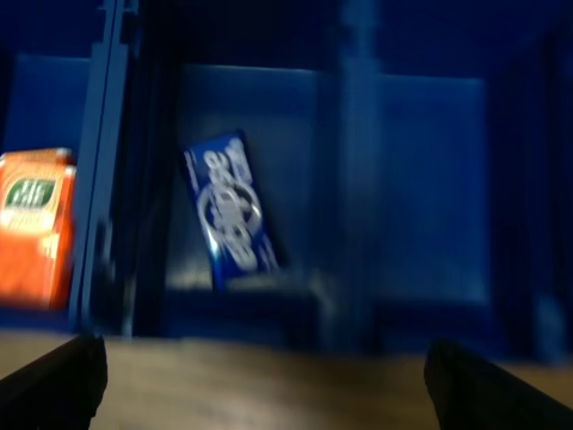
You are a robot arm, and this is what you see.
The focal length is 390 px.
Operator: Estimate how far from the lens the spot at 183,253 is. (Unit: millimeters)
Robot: 211
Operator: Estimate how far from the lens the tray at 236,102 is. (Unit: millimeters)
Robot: 230
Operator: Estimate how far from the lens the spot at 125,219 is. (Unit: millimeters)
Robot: 159
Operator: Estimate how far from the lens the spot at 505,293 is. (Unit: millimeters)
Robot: 206
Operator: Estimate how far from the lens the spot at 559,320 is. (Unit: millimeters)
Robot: 173
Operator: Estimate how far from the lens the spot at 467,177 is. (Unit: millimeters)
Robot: 234
